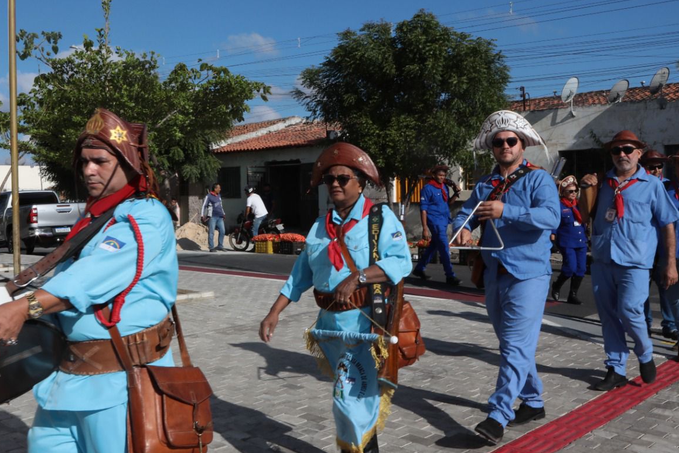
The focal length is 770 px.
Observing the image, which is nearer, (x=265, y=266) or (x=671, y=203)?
(x=671, y=203)

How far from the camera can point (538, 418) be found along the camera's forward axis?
5262mm

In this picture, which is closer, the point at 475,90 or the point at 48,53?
the point at 48,53

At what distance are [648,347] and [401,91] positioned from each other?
61.6 feet

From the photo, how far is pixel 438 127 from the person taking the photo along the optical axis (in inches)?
902

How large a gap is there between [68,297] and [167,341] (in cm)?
55

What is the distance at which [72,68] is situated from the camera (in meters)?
13.4

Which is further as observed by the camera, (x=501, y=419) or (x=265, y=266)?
(x=265, y=266)

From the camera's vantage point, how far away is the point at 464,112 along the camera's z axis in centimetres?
2363

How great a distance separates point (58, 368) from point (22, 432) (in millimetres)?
2476

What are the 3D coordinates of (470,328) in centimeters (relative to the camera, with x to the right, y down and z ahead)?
(149, 116, 886)

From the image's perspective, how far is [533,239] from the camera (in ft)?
16.2

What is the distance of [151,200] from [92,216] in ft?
0.78

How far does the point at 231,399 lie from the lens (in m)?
5.80

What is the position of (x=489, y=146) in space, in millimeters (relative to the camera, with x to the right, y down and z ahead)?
(991, -530, 5167)

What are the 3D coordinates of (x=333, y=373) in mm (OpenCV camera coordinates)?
(-36, 784, 4111)

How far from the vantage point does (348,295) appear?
3.71 m

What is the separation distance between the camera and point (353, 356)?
12.8ft

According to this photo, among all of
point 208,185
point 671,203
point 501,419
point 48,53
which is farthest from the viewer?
point 208,185

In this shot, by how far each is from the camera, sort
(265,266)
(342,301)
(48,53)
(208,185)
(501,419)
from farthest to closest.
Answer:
1. (208,185)
2. (265,266)
3. (48,53)
4. (501,419)
5. (342,301)

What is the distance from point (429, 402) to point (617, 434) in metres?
1.33

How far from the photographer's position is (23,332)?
2.83 m

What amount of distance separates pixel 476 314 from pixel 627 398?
4.00 meters
